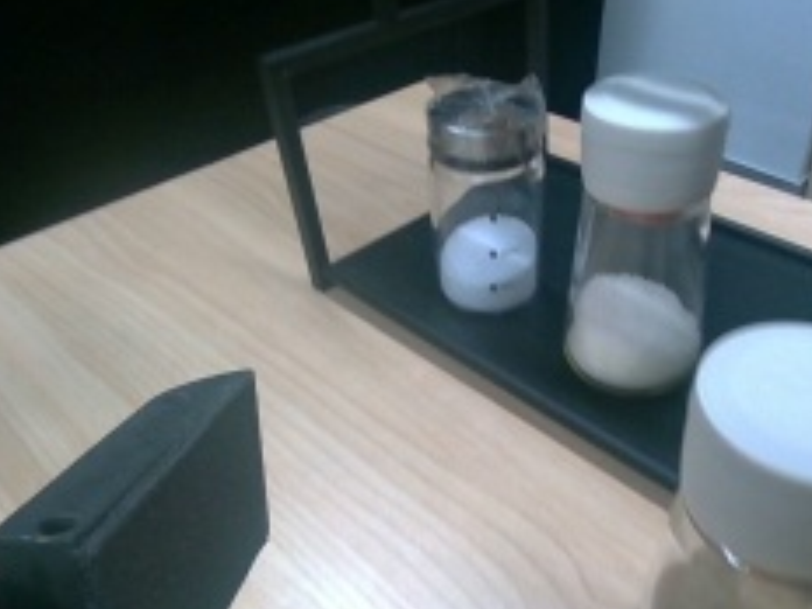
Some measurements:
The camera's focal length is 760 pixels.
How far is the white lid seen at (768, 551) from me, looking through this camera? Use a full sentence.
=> The white lid seen at (768, 551) sits 18.1 cm from the camera.
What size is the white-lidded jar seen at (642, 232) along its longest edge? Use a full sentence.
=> Judging from the image, the white-lidded jar seen at (642, 232) is about 13.7 cm long.
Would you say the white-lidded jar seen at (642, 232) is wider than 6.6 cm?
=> no
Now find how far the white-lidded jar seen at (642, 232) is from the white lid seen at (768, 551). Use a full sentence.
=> Measured point to point, the white lid seen at (768, 551) and the white-lidded jar seen at (642, 232) are 15.9 cm apart.
